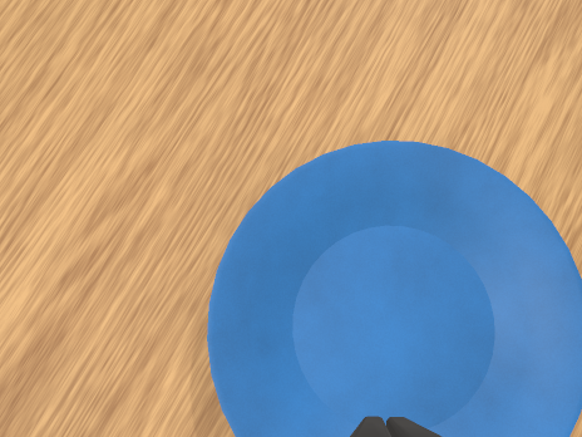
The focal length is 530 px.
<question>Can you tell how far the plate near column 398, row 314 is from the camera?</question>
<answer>About 26.6 cm from the camera.</answer>
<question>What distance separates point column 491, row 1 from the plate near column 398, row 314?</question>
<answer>It's about 19.2 cm.</answer>
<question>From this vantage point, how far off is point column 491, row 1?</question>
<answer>The depth is 30.9 cm.</answer>
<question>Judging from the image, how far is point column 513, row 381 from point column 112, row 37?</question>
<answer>Looks like 27.9 cm.</answer>
